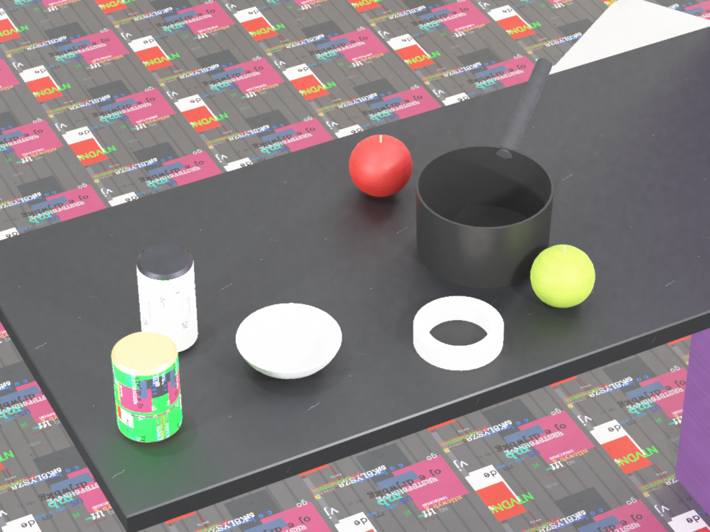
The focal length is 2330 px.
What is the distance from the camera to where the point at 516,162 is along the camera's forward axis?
114.99 inches

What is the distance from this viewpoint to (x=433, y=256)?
9.382 ft

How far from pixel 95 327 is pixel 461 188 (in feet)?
1.653

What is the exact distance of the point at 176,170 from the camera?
457.9cm

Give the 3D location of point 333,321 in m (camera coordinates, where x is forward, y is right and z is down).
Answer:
(2.753, -0.026, 0.066)

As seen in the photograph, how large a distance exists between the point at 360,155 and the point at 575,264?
1.116 ft

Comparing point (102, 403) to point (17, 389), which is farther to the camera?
point (17, 389)

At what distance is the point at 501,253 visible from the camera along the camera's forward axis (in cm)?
282.1

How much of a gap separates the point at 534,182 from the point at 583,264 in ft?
0.562

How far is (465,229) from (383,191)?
0.199 metres

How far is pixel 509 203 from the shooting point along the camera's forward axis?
9.726 feet

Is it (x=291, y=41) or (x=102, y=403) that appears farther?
(x=291, y=41)

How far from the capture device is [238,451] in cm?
263.3

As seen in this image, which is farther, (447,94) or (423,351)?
(447,94)

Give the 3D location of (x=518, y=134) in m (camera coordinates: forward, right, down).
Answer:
(2.937, 0.206, -0.167)

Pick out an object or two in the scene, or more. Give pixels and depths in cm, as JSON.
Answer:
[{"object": "bowl", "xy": [288, 340], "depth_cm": 277.4}]

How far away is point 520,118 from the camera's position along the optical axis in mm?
2951

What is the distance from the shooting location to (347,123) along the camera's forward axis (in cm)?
469.8
